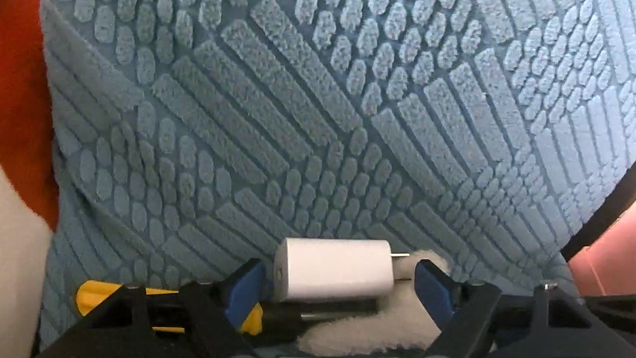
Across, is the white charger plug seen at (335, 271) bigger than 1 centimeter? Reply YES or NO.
YES
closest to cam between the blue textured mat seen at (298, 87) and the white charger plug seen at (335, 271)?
blue textured mat
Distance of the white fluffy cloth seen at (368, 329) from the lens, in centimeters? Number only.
14.7
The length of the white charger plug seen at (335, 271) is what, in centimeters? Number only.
5.5
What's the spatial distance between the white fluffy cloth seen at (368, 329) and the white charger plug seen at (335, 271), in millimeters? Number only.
36
